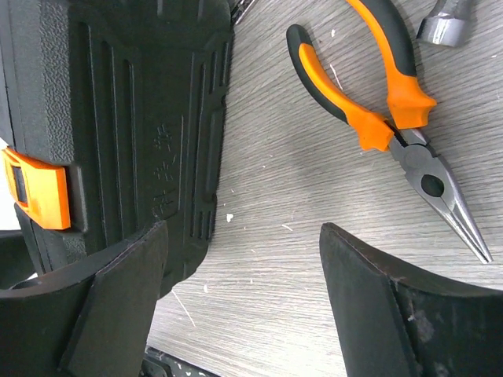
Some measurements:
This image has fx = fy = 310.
Distance of the orange latch from the lens?
The orange latch sits about 162 mm away.
Should the end effector go left or right so it's aligned with the hammer?
I'd say right.
Guess how far the hammer is from the lens.
Roughly 130 mm.
